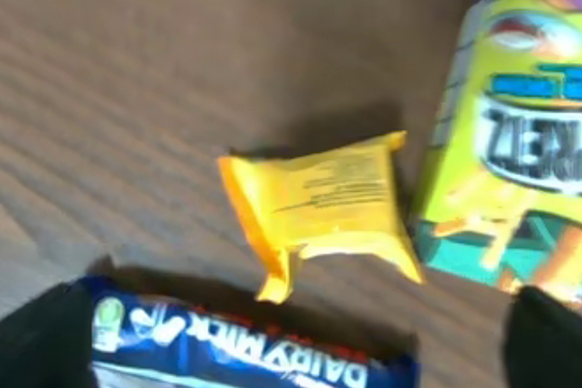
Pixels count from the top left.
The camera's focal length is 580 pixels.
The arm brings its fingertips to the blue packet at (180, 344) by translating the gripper 4.3 centimeters to the left, 10.5 centimeters down and 8.8 centimeters forward.
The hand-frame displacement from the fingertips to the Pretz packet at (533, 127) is 10.0 centimeters to the right, 3.7 centimeters down and 14.0 centimeters forward.
